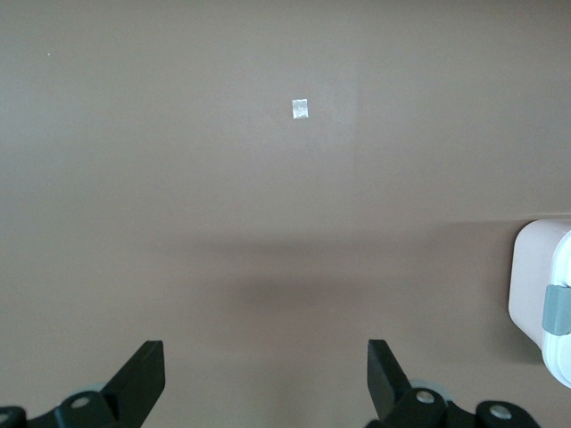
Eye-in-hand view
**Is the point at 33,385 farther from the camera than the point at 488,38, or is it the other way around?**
The point at 33,385

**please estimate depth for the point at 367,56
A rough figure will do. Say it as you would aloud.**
Fifty-three centimetres

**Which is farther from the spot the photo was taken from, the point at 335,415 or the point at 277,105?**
The point at 335,415

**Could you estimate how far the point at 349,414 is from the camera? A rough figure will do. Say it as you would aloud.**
Sixty-four centimetres

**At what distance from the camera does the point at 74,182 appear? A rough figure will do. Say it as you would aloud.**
Fifty-eight centimetres

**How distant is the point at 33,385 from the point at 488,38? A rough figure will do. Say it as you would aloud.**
Ninety-nine centimetres

